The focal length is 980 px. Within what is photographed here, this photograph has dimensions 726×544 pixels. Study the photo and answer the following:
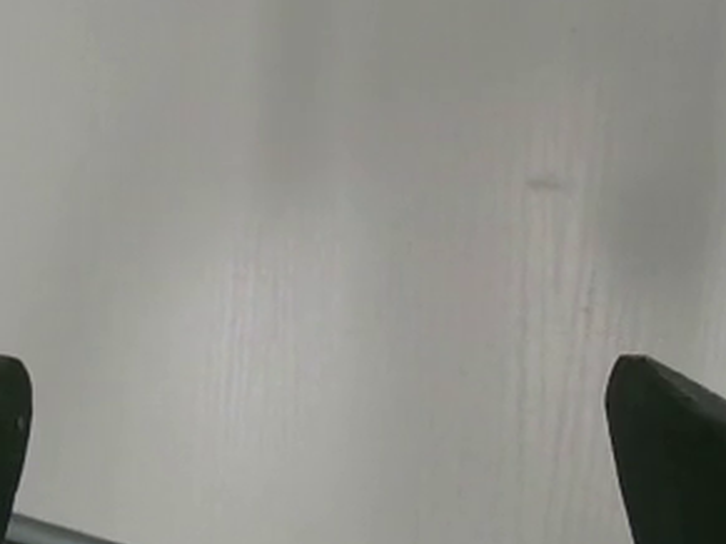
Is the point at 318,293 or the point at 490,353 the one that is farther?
the point at 318,293

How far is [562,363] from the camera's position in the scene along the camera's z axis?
0.339m

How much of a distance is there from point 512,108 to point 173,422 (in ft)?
0.631

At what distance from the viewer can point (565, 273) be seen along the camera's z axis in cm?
33.4

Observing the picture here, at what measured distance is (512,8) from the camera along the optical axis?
32.8 cm

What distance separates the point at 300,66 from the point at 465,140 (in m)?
0.070

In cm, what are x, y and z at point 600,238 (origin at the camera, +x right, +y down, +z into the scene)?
(7.9, -1.1, 32.8)

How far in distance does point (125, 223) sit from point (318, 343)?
99mm

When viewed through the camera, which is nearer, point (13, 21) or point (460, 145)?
point (460, 145)

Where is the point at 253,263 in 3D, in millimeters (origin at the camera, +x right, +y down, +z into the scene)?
(-43, -4, 383)

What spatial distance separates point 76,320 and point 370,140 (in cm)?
16.0

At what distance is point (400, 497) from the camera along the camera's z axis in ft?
1.219

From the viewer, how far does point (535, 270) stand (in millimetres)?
338

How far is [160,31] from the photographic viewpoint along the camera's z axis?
384 mm

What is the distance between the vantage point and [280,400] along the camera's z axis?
0.387 m

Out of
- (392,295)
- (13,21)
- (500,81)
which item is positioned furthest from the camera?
(13,21)

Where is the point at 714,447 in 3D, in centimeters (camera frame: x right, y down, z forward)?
(3.9, 2.0, 11.1)

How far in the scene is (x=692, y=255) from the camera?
317 mm

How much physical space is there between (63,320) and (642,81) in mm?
262

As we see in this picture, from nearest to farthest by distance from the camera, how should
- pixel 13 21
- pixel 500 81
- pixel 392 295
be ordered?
pixel 500 81, pixel 392 295, pixel 13 21

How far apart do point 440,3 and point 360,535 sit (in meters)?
0.201

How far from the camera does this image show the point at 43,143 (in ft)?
1.369

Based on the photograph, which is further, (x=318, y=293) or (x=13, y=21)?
(x=13, y=21)
